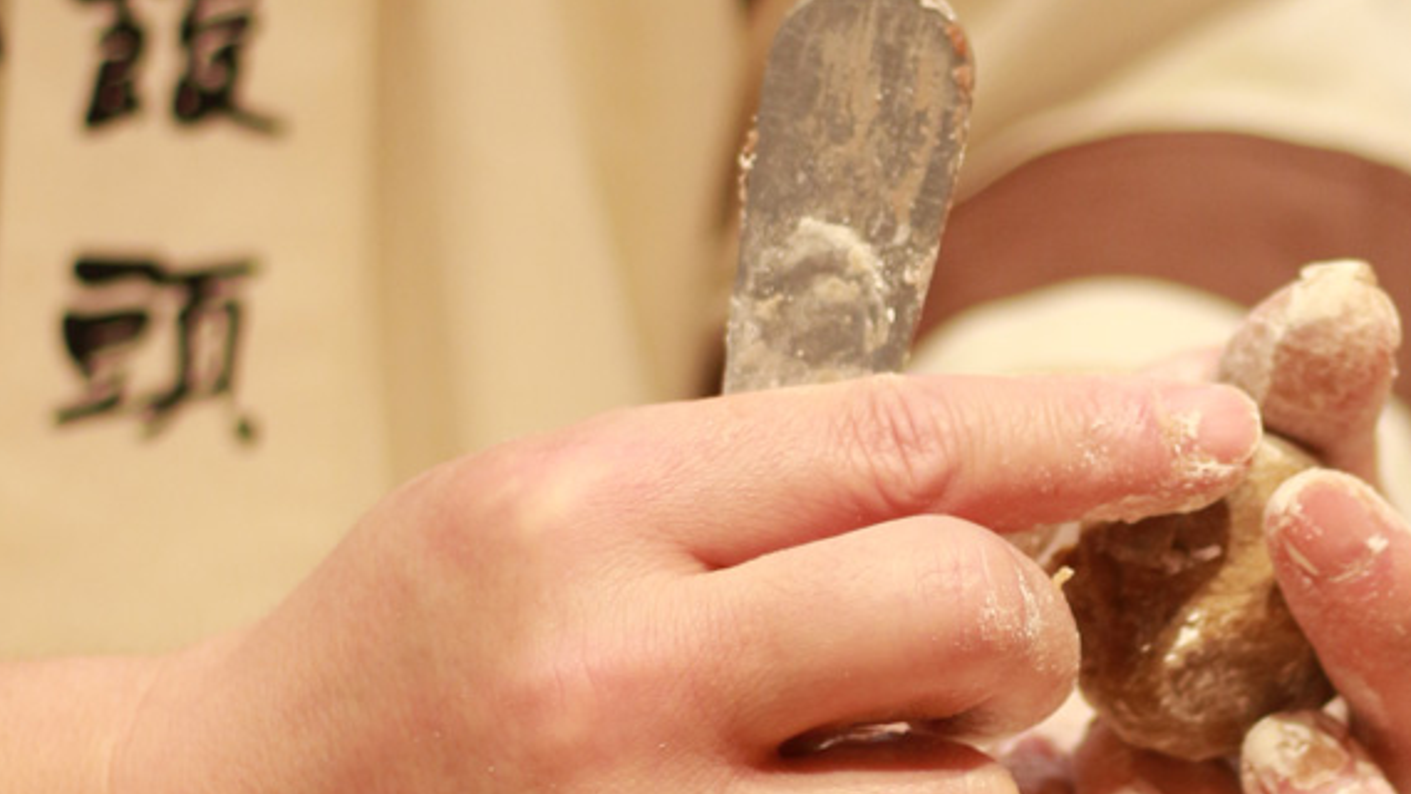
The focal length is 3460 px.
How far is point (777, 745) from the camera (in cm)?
37.2
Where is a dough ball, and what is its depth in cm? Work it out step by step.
Position in the image: (1191, 621)
Opposite edges: (1166, 753), (1265, 437)
Span in pixels = √((1265 − 1166)² + (753 − 437)²) = 331 px
Physical span ≈ 4.0 cm
Distance from the camera = focal length × physical span / span in pixels = 3460 × 4.0 / 331 = 41.8 cm
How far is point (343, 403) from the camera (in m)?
0.513
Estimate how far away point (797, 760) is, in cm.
37.5
